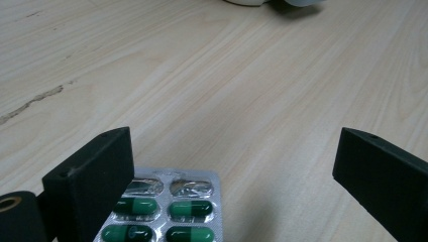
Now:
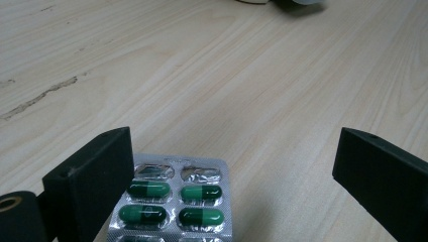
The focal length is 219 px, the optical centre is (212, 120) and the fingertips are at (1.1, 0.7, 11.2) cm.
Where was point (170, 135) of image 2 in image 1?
[159, 146]
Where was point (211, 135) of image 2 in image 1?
[203, 145]
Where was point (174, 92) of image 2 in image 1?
[164, 100]
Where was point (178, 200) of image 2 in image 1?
[166, 217]
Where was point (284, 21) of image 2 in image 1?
[279, 24]
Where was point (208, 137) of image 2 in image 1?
[199, 148]
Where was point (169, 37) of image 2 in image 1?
[159, 43]
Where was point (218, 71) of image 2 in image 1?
[211, 76]
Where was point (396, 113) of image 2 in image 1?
[396, 118]
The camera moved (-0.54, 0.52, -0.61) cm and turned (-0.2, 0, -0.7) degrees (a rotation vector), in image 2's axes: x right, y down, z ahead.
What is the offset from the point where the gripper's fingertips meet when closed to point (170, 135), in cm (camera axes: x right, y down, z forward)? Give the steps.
In image 1: (159, 146)
Lens distortion: small
Corrected for the turn = (159, 146) rotated by (0.2, 0, 0.7) degrees = (159, 145)
Parallax in x = 159 − 170 = -11 px
Pixels from centre = 159 − 212 = -53 px
Depth = (focal length × move right − pixels from centre × move ahead) ÷ parallax = (219 × (-0.54) − (-53) × (-0.61)) ÷ (-11) = (-118.26 − 32.33) ÷ (-11) = -150.59 ÷ (-11) = 13.7 cm
Right of the camera = (x − centre x) × depth ÷ focal length = (170 − 212) × 13.7 ÷ 219 = -2.6 cm
Down from the camera = (y − centre y) × depth ÷ focal length = (135 − 120) × 13.7 ÷ 219 = 0.9 cm
From the fingertips = (right, down, depth) − fingertips = (-2.6, 0.9, 13.7) − (1.1, 0.7, 11.2) = (-3.7, 0.2, 2.5) cm
Between the fingers? no
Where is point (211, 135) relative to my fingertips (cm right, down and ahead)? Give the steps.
In image 1: (203, 145)
Lens distortion: small
Corrected for the turn = (203, 145) rotated by (0.2, 0, 0.7) degrees = (203, 144)
Parallax in y = 144 − 135 = 9 px, too small to triangulate
Depth ≈ 14.3 cm
Right of the camera = (x − centre x) × depth ÷ focal length = (211 − 212) × 14.3 ÷ 219 = -0.1 cm
Down from the camera = (y − centre y) × depth ÷ focal length = (135 − 120) × 14.3 ÷ 219 = 1.0 cm
From the fingertips = (right, down, depth) − fingertips = (-0.1, 1.0, 14.3) − (1.1, 0.7, 11.2) = (-1.2, 0.3, 3.1) cm
Between the fingers? no
